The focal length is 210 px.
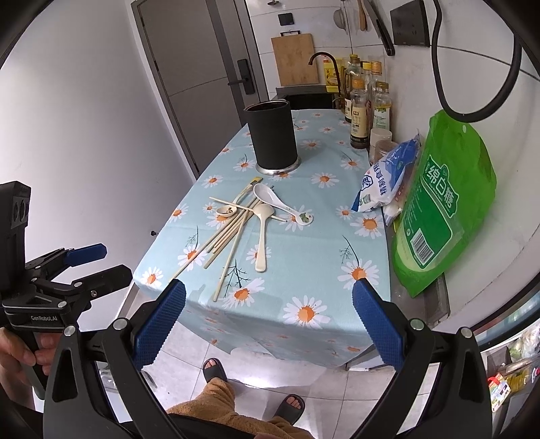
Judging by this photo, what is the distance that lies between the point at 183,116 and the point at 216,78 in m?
0.490

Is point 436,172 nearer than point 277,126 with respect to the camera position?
Yes

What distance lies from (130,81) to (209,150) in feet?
3.295

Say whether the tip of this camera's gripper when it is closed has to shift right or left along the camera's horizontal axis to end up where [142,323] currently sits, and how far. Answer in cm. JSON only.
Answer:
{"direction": "left", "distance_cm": 5.4}

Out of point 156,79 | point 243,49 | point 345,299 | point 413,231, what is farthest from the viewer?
point 156,79

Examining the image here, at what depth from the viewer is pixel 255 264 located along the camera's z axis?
0.334 m

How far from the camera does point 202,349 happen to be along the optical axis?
1.044 m

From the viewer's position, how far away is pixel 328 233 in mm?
347

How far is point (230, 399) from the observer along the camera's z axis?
2.118 feet

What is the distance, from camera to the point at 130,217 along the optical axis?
1.379 m

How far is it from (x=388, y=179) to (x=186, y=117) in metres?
1.735

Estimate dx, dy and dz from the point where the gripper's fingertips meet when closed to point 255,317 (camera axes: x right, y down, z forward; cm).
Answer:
(-1.8, 9.6, 14.4)

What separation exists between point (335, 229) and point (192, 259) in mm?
266

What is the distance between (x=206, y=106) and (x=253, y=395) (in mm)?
1991

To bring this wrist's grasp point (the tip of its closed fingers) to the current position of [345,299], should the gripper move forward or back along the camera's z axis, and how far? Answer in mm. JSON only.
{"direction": "forward", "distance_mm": 133}

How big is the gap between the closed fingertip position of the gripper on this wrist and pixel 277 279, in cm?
18.4

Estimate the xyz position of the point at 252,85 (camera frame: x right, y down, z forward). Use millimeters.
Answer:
(-110, -980, 1232)

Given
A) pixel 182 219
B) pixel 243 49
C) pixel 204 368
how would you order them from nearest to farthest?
pixel 182 219 < pixel 204 368 < pixel 243 49

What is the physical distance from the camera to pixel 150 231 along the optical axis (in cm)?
159.9

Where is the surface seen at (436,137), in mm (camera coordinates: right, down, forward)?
(203, -104, 171)

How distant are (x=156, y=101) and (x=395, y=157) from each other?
190.6 cm

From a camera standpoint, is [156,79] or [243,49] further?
[156,79]

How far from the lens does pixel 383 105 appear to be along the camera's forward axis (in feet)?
1.231

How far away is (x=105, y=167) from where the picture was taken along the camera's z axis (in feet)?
3.600

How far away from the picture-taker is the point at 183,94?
1.363 metres

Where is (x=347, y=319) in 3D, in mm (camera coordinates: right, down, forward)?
(106, 127, 241)

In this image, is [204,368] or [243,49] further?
[243,49]
